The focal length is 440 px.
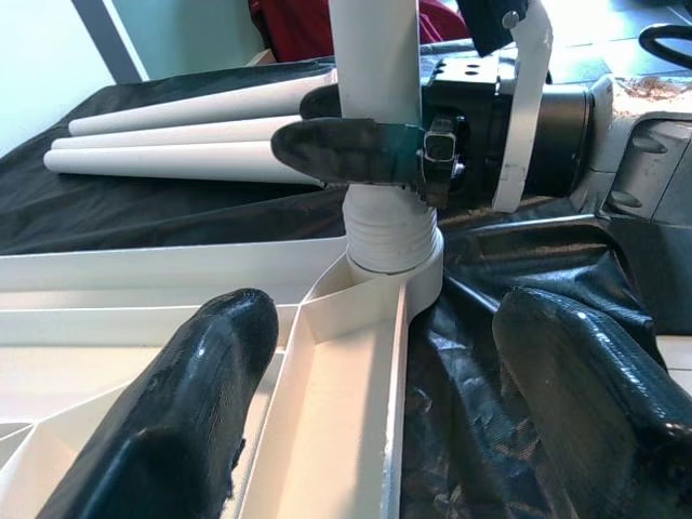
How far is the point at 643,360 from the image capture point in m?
0.067

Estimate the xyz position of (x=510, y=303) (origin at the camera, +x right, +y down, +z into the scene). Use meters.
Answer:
(0.035, 0.009, 0.099)

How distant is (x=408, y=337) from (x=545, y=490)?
0.103 m

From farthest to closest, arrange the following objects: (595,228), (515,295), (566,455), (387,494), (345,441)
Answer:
(595,228) > (345,441) > (387,494) > (515,295) > (566,455)

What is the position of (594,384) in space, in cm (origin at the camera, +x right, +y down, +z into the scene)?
(3.8, 1.9, 6.8)

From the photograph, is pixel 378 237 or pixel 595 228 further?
pixel 595 228

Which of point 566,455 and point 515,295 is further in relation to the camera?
point 515,295

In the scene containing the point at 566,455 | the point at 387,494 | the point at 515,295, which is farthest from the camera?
the point at 387,494

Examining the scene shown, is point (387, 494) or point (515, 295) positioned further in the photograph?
point (387, 494)

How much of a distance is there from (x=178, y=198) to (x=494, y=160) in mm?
352

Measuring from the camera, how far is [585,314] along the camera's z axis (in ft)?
0.255

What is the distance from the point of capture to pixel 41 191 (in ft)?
1.667

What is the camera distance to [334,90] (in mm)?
229

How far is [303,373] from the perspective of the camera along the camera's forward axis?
9.36 inches

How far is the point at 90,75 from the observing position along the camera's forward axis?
778mm

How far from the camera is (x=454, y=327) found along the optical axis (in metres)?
0.258

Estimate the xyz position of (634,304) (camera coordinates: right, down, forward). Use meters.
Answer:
(0.163, 0.023, 0.253)

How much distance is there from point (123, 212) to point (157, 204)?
3.8 centimetres

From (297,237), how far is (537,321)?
0.952 ft

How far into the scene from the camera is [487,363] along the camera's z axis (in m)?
0.234

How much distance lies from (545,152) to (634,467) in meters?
0.145

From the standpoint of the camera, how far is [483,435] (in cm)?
20.5
